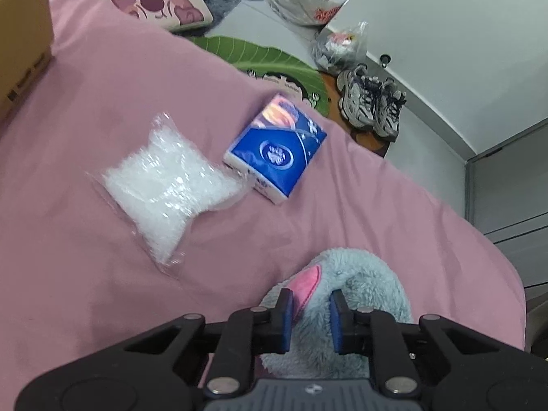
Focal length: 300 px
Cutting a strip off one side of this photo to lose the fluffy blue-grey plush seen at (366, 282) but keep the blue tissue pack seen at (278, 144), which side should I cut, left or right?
Right

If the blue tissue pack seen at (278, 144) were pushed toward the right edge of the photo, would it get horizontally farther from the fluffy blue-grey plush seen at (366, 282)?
No

